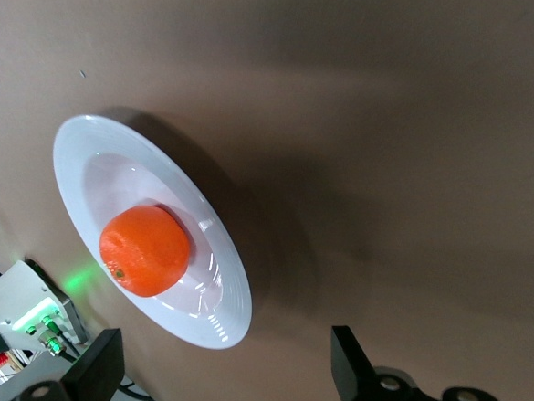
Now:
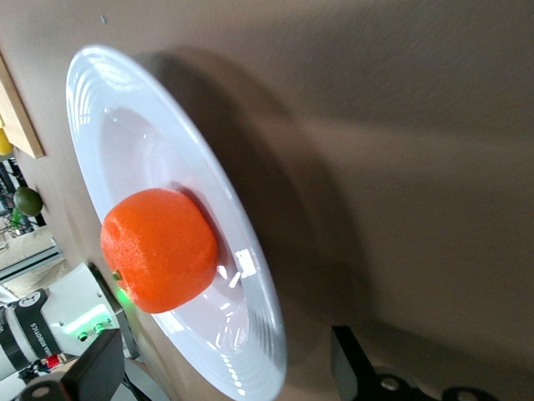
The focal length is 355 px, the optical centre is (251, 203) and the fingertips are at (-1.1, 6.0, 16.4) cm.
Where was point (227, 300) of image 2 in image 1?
[200, 281]
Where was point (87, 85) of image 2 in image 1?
[75, 141]
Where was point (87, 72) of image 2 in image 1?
[76, 133]
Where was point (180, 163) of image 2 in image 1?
[155, 185]
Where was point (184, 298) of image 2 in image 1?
[170, 284]
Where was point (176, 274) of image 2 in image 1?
[166, 268]
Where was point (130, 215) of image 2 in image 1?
[128, 229]
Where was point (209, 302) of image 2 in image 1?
[185, 285]
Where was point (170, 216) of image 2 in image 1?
[157, 226]
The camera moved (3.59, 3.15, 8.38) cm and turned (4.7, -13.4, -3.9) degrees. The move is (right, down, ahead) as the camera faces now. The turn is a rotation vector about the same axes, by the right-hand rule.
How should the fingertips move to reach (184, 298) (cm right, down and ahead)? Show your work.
In image 1: (170, 284)
Lens distortion: small
With the camera's turn undone = (170, 284) rotated by (-4.7, 13.4, 3.9) degrees = (247, 310)
Parallax in x = 247 - 184 = 63 px
Pixels from centre = 247 - 251 = -4 px
Depth = (focal length · move right - pixels from centre · move ahead) / parallax = (355 · 3.59 - (-4) · 8.38) / 63 = (1274.45 - (-33.52)) / 63 = 1307.97 / 63 = 20.8 cm
Right of the camera = (x - centre x) · depth / focal length = (184 - 251) · 20.8 / 355 = -3.9 cm
Down from the camera = (y - centre y) · depth / focal length = (298 - 203) · 20.8 / 355 = 5.6 cm
Offset = (right, down, depth) - fingertips = (-3.9, 5.6, 20.8) - (-1.1, 6.0, 16.4) = (-2.8, -0.4, 4.4) cm
Is that point where the fingertips would close? no
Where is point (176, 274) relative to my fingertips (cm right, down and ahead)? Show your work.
In image 1: (166, 268)
Lens distortion: small
With the camera's turn undone = (166, 268) rotated by (-4.7, 13.4, 3.9) degrees = (245, 293)
Parallax in x = 245 - 176 = 69 px
Pixels from centre = 245 - 251 = -6 px
Depth = (focal length · move right - pixels from centre · move ahead) / parallax = (355 · 3.59 - (-6) · 8.38) / 69 = (1274.45 - (-50.28)) / 69 = 1324.73 / 69 = 19.2 cm
Right of the camera = (x - centre x) · depth / focal length = (176 - 251) · 19.2 / 355 = -4.1 cm
Down from the camera = (y - centre y) · depth / focal length = (274 - 203) · 19.2 / 355 = 3.8 cm
Offset = (right, down, depth) - fingertips = (-4.1, 3.8, 19.2) - (-1.1, 6.0, 16.4) = (-3.0, -2.2, 2.8) cm
Is that point where the fingertips would close? no
